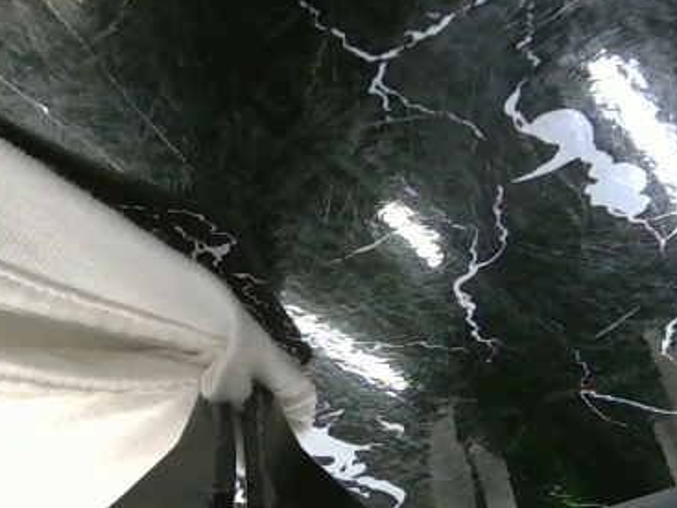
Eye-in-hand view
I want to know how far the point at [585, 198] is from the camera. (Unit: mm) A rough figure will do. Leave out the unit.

119

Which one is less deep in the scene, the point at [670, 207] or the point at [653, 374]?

point at [670, 207]

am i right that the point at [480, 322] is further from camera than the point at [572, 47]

yes

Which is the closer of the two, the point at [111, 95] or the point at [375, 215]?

point at [111, 95]

